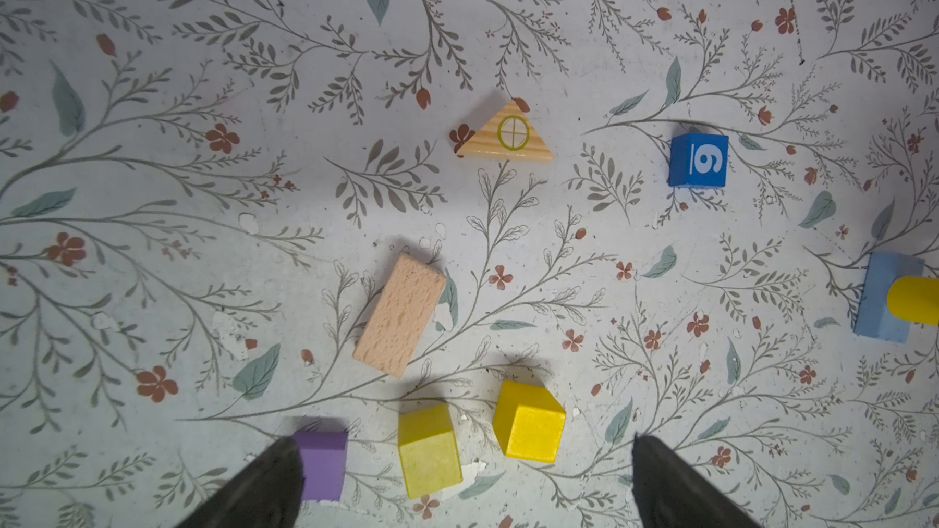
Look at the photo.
**Question:** For the triangle seen at x=509, y=139 and the light blue block seen at x=877, y=323, which is farther from the gripper's fingertips?
**Answer:** light blue block

**Question:** which object is farther from the fingertips, the blue cube seen at x=696, y=150 or the tan block seen at x=404, y=308? just the name please.
**Answer:** blue cube

